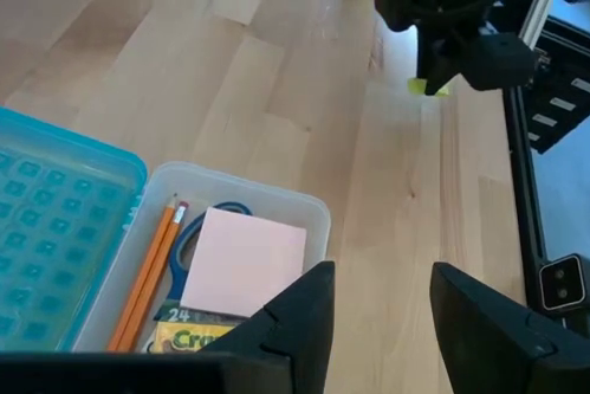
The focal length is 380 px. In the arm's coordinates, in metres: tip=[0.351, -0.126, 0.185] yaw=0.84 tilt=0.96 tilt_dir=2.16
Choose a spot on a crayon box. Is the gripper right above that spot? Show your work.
Crayon box: at (186, 341)
Spot straight below the gripper: (272, 385)
Gap right in the picture ~ -0.058 m
Gap up in the picture ~ 0.015 m
Picture right, in the arm's axes = (cos(yaw), sin(yaw)) = (cos(0.84), sin(0.84)) = (0.667, 0.745)
Picture up, in the arm's axes = (-sin(yaw), cos(yaw)) = (-0.745, 0.667)
Move = gap right * picture right + gap up * picture up = -0.058 * (0.667, 0.745) + 0.015 * (-0.745, 0.667) = (-0.050, -0.033) m
Target = tip + move = (0.351, -0.126) + (-0.050, -0.033) = (0.301, -0.159) m
Distance to move = sqrt((-0.050)**2 + (-0.033)**2) = 0.060 m
Lined up (within 0.02 m)? 0.060 >= 0.02, so no
